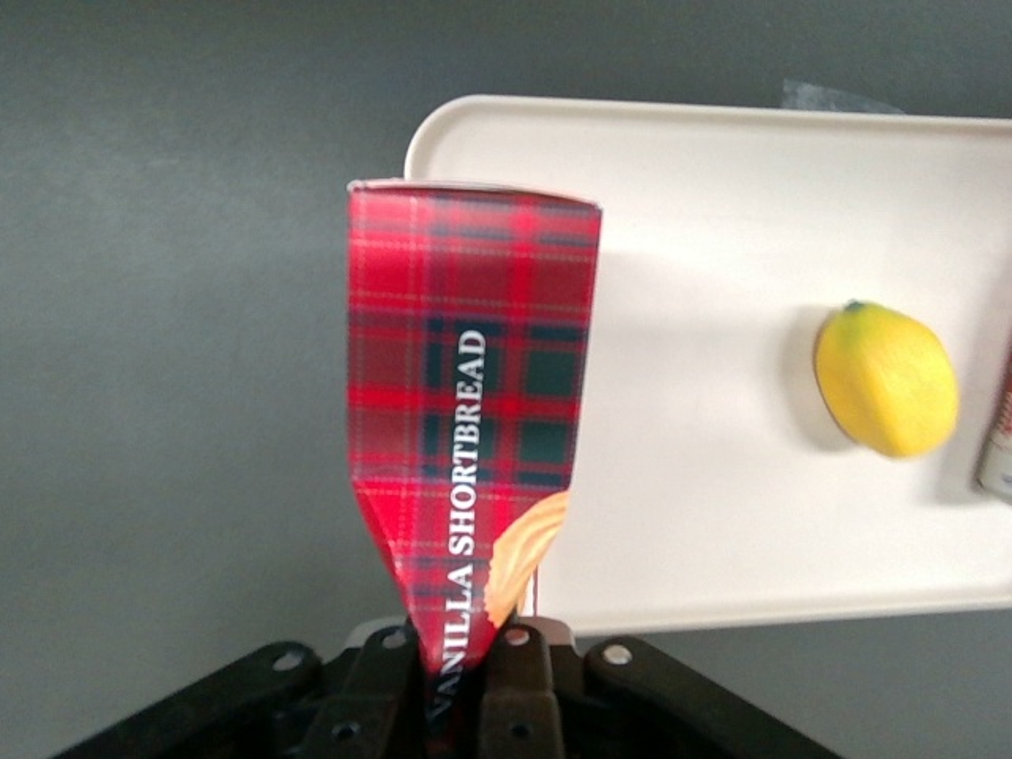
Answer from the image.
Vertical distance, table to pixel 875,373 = 3.9 cm
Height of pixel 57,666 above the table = 0.0 cm
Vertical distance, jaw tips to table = 14.4 cm
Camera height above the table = 29.4 cm
